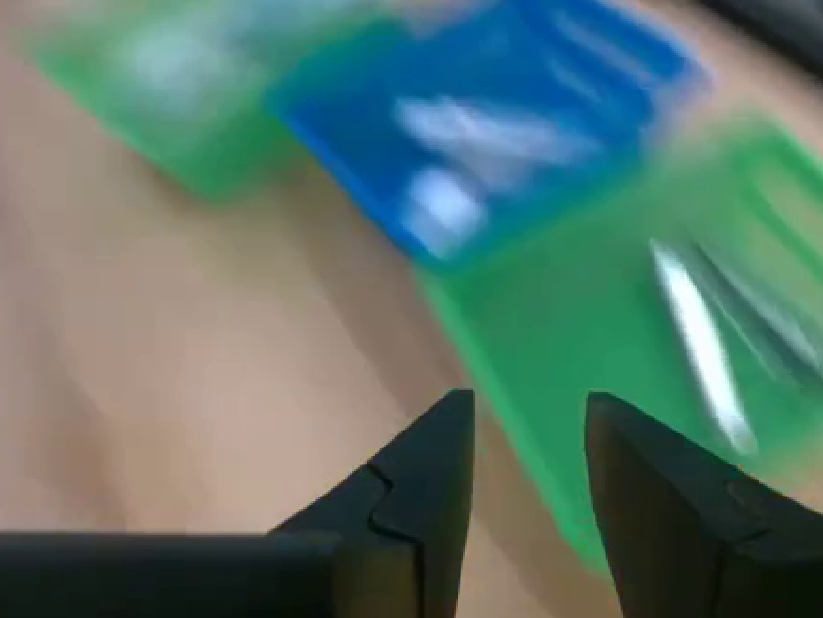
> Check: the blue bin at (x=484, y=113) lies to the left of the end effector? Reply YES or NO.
YES.
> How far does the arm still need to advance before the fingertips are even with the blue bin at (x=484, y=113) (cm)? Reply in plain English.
Looking down the gripper's axis, the fingertips are behind the blue bin at (x=484, y=113) by 21.6 cm.
